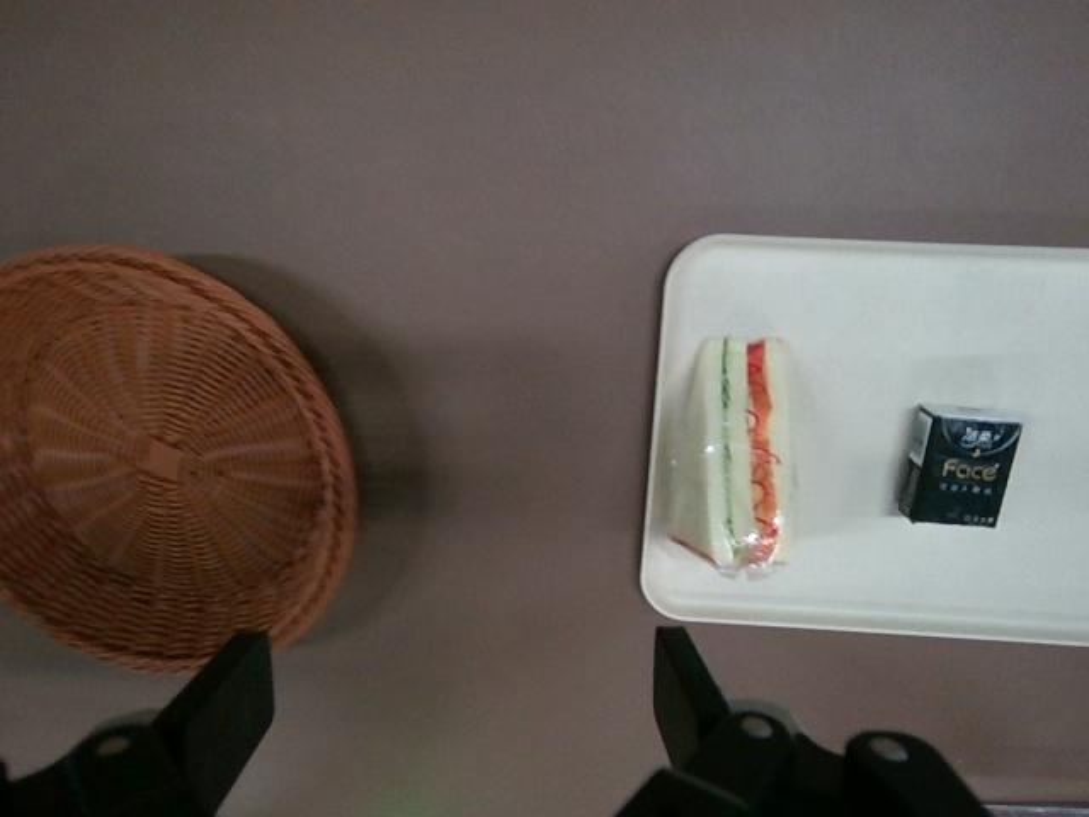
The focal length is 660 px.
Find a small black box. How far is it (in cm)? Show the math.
Pixel: (962, 450)
Opposite edges: (948, 523), (970, 410)
Apparent size = sqrt((970 - 948)**2 + (523 - 410)**2) = 115 px
Actual size ~ 7.3 cm
Depth = focal length * actual size / apparent size = 660 * 7.3 / 115 = 41.9 cm
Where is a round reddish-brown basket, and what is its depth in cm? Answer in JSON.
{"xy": [179, 477], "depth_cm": 45.9}
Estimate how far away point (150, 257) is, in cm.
37.2
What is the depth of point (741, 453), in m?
0.39
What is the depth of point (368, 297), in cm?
42.6
